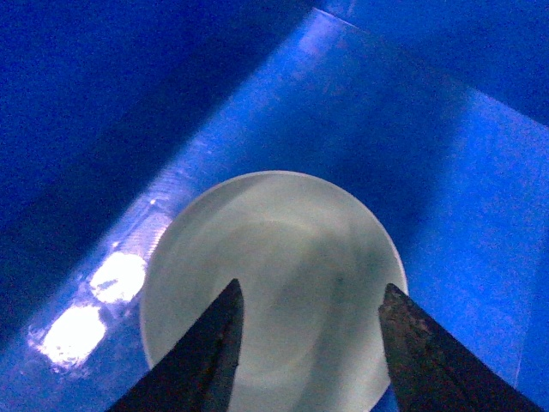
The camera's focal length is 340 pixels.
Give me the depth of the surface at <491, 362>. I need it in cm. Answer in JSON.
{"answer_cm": 21.8}
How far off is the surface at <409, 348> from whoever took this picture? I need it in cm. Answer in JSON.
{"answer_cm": 8.1}
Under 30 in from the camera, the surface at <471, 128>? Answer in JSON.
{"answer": true}
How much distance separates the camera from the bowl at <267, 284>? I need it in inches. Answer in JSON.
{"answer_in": 7.6}
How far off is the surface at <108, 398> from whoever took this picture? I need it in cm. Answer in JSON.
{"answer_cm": 17.2}
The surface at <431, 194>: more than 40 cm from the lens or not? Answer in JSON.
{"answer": false}
